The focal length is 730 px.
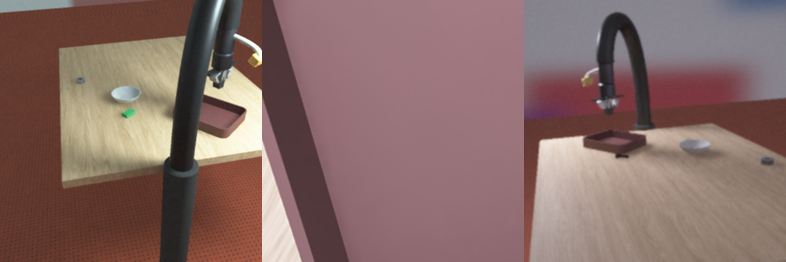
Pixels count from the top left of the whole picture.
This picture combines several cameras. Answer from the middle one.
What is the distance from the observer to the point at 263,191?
258 millimetres

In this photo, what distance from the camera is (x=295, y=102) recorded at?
231 millimetres

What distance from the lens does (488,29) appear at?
0.220 metres

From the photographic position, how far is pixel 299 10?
8.86 inches

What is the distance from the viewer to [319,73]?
233 mm
